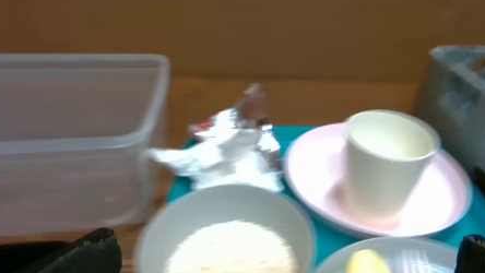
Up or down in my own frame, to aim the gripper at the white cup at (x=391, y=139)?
In gripper coordinates, the vertical direction toward the white cup at (x=391, y=139) is down.
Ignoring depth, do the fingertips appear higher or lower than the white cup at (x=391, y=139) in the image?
In the image, the fingertips appear lower than the white cup at (x=391, y=139).
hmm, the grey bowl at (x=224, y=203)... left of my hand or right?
Confirmed: left.
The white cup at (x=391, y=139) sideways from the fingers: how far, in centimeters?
Best guess: 9.7 cm to the right.
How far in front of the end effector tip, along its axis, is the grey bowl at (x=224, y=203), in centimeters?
16.6 cm ahead.
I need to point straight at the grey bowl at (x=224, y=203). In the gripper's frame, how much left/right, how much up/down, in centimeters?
It's 5.4 cm to the left and 12.0 cm down.
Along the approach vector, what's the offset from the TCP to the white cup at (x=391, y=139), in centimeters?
Around 22.4 cm forward.
